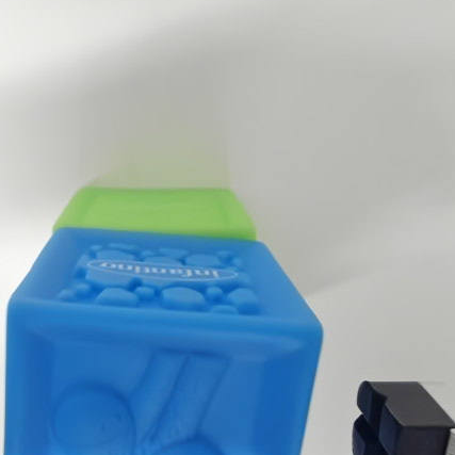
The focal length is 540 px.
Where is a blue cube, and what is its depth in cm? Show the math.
Location: (162, 350)
Edges: (8, 365), (314, 372)
Size in pixels = √((314 - 8)² + (372 - 365)²) = 306 px
Physical size ≈ 5.4 cm
Depth = focal length × physical size / size in pixels = 540 × 5.4 / 306 = 9.5 cm
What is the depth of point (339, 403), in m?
0.217
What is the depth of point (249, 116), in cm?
18.5
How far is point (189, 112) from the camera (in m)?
0.184
